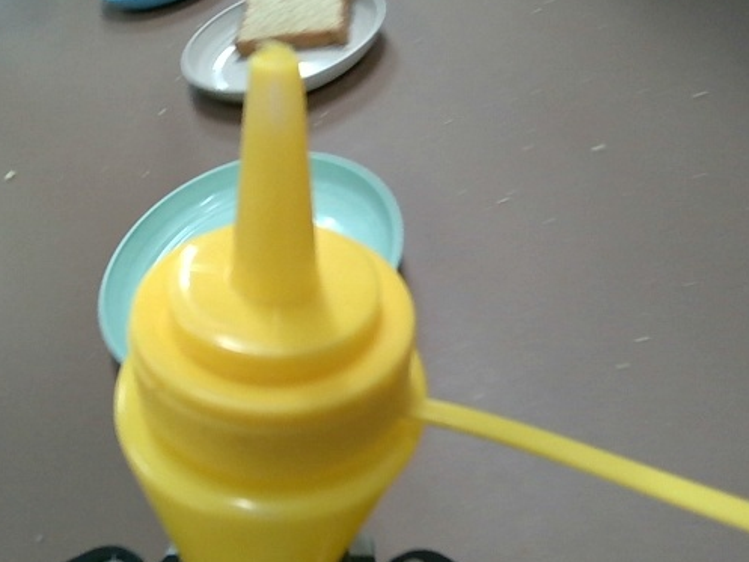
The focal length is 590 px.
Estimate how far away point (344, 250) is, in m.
0.08
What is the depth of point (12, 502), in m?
0.32
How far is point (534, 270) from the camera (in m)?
0.34
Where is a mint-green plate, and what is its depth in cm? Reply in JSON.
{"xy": [354, 205], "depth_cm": 39.8}
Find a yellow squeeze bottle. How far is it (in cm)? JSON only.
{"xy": [270, 389], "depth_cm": 6.7}
